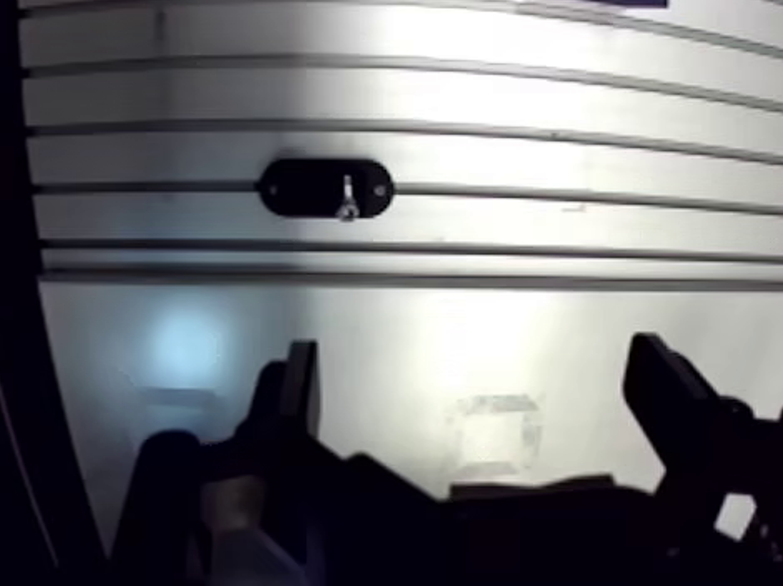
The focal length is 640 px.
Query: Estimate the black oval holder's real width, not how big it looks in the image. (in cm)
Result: Approximately 4.5 centimetres
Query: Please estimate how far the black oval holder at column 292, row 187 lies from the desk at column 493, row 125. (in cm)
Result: Approximately 16.6 centimetres
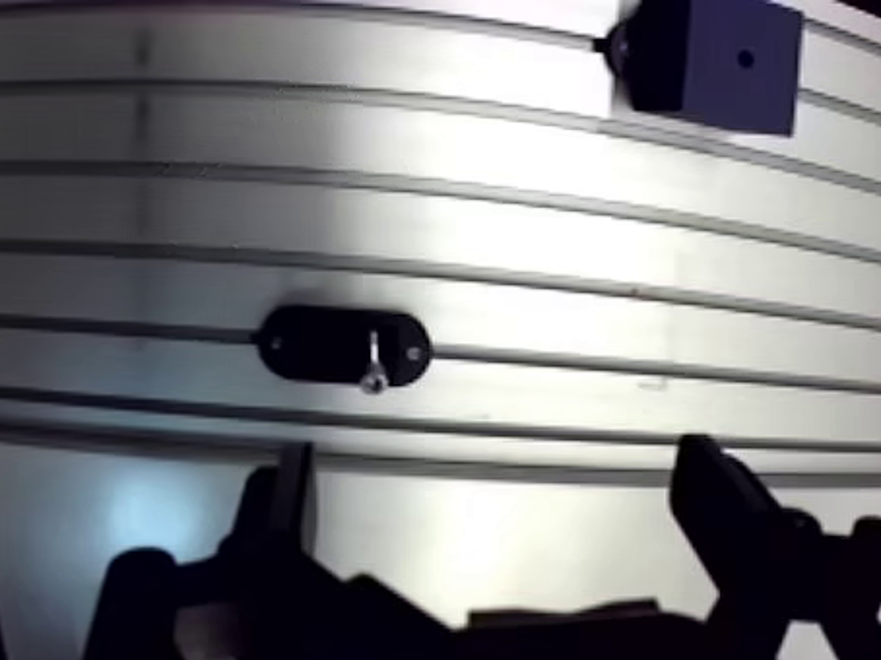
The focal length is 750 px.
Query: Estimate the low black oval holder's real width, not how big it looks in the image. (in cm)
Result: Approximately 4.5 centimetres
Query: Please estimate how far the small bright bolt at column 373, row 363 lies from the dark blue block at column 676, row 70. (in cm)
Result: Approximately 23.4 centimetres
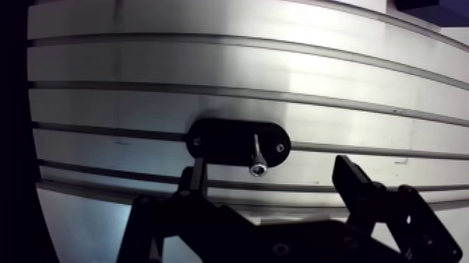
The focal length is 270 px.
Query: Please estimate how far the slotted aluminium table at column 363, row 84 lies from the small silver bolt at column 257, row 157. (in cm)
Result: Approximately 14.0 centimetres
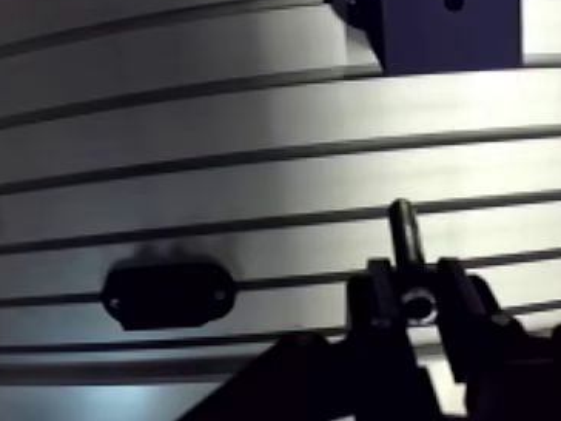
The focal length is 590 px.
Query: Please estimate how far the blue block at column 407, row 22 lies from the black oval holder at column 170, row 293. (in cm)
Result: Approximately 25.8 centimetres
